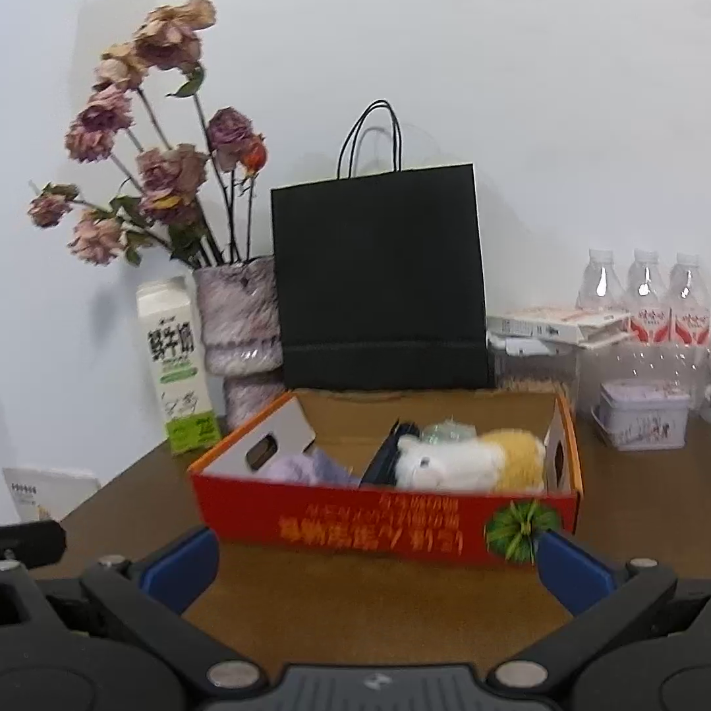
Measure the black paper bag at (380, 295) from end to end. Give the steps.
True span ~ 26.2 cm
Endpoints: (369, 175), (390, 391)
Span in pixels = sqrt((390 - 369)**2 + (391 - 175)**2) = 217 px
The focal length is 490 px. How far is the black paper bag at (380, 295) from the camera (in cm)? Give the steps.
Depth = focal length * true span / span in pixels = 490 * 26.2 / 217 = 59.2 cm
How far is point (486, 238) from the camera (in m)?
0.618
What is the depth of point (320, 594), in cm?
36.1
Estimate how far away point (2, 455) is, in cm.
104.9
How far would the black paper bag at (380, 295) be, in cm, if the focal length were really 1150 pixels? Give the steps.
Depth = focal length * true span / span in pixels = 1150 * 26.2 / 217 = 138.8 cm
